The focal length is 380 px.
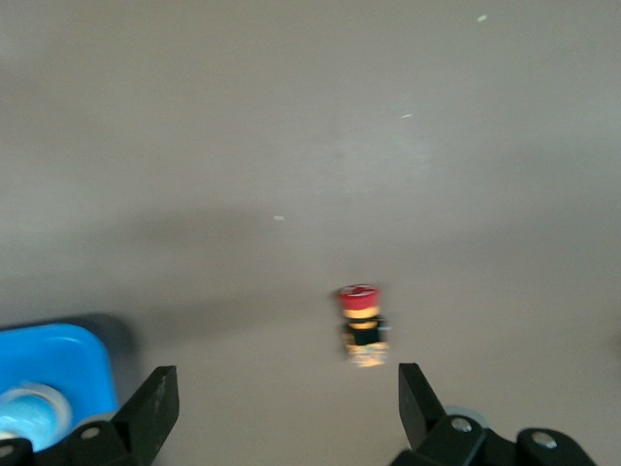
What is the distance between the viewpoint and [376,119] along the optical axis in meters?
0.38

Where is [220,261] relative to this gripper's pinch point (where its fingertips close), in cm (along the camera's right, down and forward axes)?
(-8.1, -3.3, 21.2)

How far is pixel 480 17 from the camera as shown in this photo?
384 mm

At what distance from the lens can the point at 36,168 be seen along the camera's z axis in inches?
13.58

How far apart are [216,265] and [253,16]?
9.56 inches

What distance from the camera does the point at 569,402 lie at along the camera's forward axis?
0.45 metres

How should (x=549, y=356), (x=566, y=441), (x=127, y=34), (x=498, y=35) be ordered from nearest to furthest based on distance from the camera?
(x=566, y=441) → (x=127, y=34) → (x=498, y=35) → (x=549, y=356)

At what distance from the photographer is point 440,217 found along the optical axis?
401 mm

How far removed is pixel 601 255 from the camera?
0.43m

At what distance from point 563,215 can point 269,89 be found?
13.78 inches

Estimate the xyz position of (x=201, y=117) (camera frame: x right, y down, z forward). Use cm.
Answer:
(-10.7, -11.2, 35.9)

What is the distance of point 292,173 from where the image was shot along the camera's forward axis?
1.233ft

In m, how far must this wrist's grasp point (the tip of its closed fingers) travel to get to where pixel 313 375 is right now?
0.25

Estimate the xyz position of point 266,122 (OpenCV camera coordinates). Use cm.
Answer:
(-4.5, -10.9, 36.7)

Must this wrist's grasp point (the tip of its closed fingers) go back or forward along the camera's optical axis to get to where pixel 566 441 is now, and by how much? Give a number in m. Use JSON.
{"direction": "back", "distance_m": 0.070}

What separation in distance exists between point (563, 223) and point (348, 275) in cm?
25.3

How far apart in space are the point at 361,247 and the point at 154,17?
0.968ft

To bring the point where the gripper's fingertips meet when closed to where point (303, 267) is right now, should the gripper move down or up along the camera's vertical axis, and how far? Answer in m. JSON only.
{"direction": "up", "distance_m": 0.026}

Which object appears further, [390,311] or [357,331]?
[390,311]

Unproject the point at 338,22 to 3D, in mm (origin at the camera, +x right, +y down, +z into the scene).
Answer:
(25, -208, 366)

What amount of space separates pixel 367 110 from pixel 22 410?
0.42 m

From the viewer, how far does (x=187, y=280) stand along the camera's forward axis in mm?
373

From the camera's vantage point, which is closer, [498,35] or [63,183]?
[63,183]

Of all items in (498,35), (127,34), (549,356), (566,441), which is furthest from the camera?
(549,356)

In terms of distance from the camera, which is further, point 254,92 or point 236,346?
point 236,346

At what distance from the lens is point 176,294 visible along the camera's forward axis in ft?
1.22

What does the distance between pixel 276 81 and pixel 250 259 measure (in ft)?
0.58
